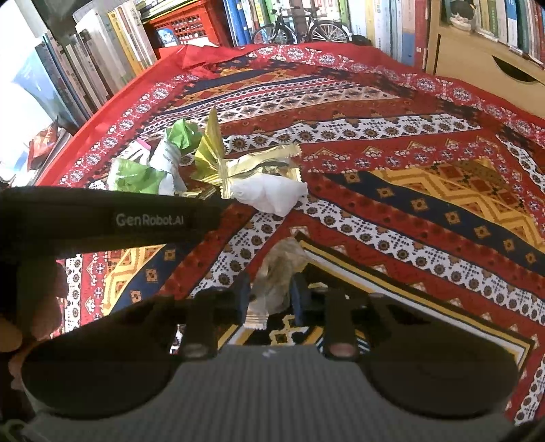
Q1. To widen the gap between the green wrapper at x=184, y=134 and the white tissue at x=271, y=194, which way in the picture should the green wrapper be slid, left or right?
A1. Left.

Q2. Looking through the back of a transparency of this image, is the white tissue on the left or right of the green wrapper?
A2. Left.

